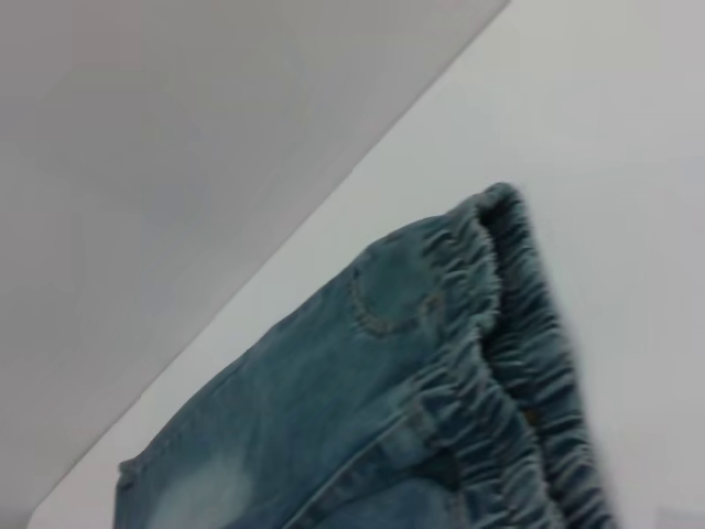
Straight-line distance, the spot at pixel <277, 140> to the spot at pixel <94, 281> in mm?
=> approx. 227 millimeters
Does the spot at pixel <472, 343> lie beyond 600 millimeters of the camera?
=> no
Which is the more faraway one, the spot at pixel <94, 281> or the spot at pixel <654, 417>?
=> the spot at pixel <94, 281>
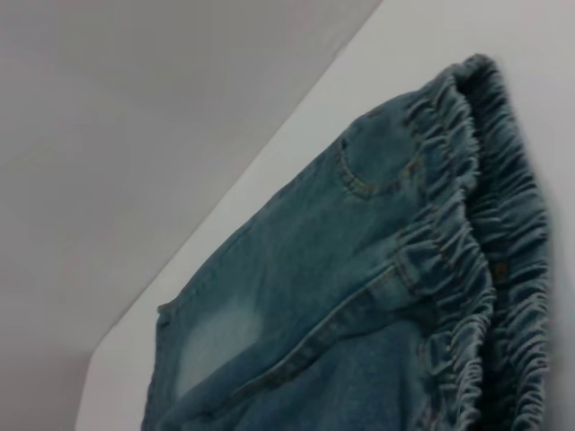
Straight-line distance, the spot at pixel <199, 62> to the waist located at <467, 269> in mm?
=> approx. 338 millimeters
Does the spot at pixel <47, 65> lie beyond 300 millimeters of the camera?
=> yes
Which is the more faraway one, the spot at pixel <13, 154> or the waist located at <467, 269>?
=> the spot at pixel <13, 154>
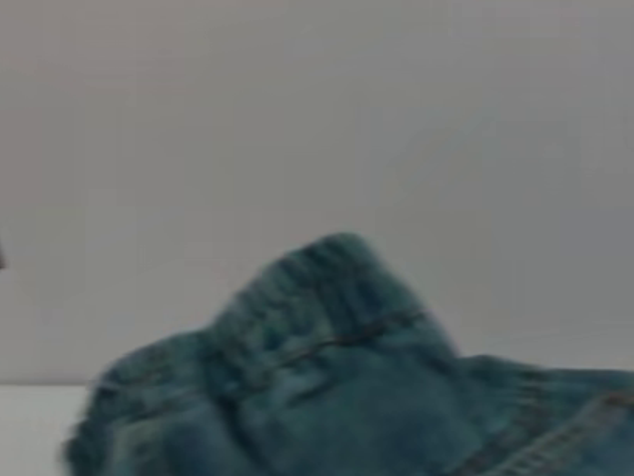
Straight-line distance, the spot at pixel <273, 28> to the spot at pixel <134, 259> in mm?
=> approx. 187 millimeters
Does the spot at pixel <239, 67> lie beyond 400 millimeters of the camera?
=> yes
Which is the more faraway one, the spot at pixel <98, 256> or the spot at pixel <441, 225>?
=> the spot at pixel <98, 256>
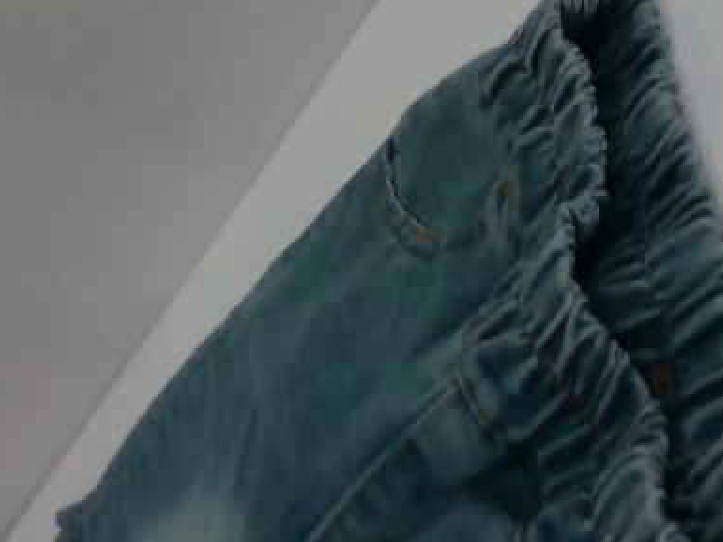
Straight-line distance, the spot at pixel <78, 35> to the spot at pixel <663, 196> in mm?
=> approx. 327 millimeters
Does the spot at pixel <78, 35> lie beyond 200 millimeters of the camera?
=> yes
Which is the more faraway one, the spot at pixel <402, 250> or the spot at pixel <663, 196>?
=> the spot at pixel <402, 250>
